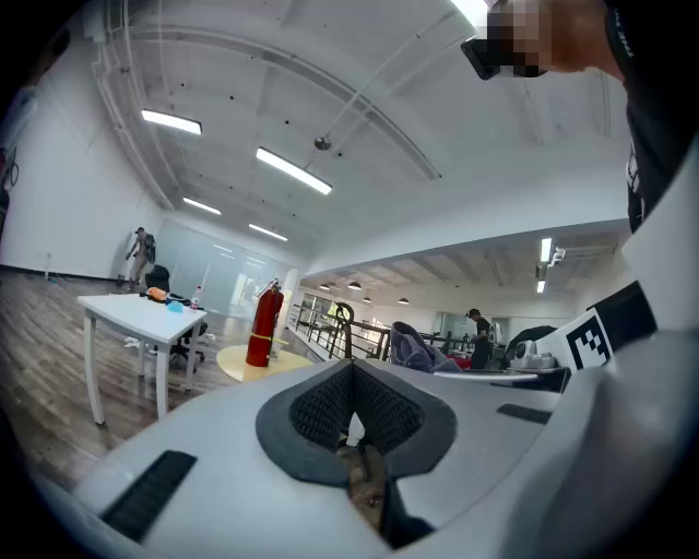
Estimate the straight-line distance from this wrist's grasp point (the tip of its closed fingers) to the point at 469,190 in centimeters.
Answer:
266.0

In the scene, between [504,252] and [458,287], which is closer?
[504,252]

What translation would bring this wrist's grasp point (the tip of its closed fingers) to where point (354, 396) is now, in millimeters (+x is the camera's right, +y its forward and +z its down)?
(-5, -9, 29)

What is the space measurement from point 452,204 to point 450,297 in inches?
184.01

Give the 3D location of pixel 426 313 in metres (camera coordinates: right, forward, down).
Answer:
(2.849, 5.800, 1.315)

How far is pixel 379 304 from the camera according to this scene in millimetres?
6813

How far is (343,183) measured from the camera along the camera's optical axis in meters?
3.340

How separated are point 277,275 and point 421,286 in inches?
220.35

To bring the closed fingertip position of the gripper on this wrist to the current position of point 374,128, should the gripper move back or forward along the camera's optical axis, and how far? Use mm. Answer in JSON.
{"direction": "forward", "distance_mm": 1655}

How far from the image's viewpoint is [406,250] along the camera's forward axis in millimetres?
2496

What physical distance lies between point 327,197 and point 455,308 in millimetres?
5699

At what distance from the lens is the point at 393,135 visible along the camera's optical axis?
1821 millimetres

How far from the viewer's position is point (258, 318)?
0.805 metres

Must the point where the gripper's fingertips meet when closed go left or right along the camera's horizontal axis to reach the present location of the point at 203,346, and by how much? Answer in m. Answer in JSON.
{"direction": "left", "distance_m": 2.328}

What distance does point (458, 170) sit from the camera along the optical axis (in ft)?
6.512

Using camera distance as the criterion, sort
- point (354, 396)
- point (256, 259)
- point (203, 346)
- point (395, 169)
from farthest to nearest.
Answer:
point (256, 259), point (395, 169), point (203, 346), point (354, 396)

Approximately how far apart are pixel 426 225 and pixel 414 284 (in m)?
4.598

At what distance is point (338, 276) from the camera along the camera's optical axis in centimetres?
631.2

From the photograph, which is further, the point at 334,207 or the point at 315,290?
the point at 315,290

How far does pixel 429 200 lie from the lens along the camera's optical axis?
7.744ft

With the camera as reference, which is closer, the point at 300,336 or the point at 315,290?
the point at 300,336

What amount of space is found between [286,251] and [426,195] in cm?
527.6

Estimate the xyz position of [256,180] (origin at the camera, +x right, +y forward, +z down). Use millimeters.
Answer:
(-2488, 3635, -2600)

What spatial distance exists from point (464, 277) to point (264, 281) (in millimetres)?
7499

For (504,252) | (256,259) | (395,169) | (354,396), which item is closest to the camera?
(354,396)

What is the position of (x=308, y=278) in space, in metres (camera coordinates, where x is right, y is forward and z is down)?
(-1.573, 6.083, 0.001)

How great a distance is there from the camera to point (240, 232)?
519.9cm
